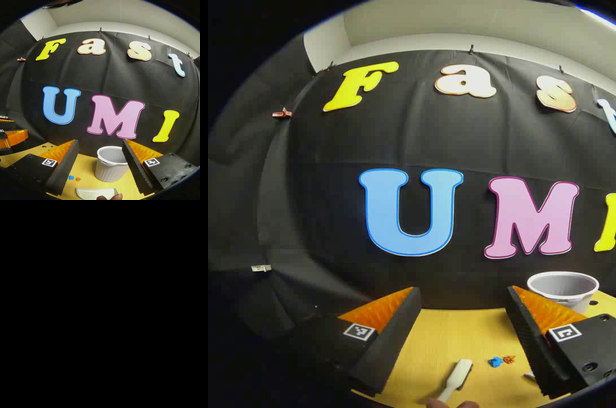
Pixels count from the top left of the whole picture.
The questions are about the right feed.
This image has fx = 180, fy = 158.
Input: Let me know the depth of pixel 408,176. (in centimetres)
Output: 50.6
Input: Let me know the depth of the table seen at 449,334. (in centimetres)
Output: 39.7
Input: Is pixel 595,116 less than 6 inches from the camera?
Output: No.
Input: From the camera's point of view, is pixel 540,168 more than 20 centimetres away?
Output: Yes.
